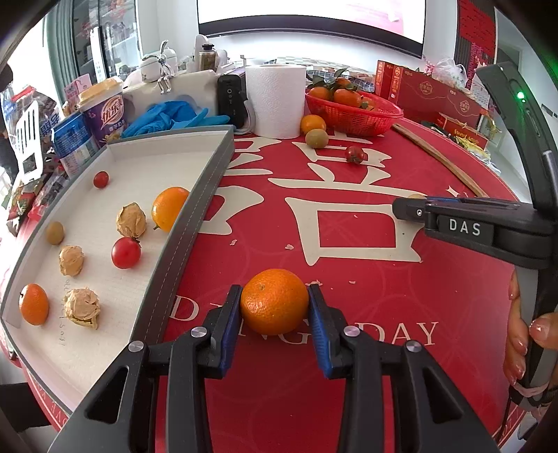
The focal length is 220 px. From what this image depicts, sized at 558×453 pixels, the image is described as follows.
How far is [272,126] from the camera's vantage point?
250mm

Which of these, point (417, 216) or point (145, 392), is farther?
point (417, 216)

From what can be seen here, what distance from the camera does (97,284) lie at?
126 millimetres

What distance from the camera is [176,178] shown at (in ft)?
0.677

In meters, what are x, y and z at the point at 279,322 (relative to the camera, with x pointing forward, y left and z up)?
(0.096, -0.003, -0.040)

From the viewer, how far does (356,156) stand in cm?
20.9

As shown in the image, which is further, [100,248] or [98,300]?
[100,248]

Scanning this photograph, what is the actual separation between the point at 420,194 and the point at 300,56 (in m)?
1.811

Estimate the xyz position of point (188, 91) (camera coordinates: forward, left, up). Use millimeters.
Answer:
(232, 121, 207)

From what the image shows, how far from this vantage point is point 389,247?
15.0 cm

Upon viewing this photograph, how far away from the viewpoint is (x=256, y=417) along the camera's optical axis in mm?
83

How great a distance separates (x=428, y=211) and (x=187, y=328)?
0.157 meters

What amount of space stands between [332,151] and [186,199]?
189mm

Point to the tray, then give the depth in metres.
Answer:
(195, 223), 0.151 metres

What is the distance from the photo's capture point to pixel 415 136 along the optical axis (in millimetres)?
287

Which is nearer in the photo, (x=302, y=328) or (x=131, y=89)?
(x=302, y=328)

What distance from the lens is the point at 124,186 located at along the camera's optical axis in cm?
20.4

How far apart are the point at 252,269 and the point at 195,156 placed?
169 mm
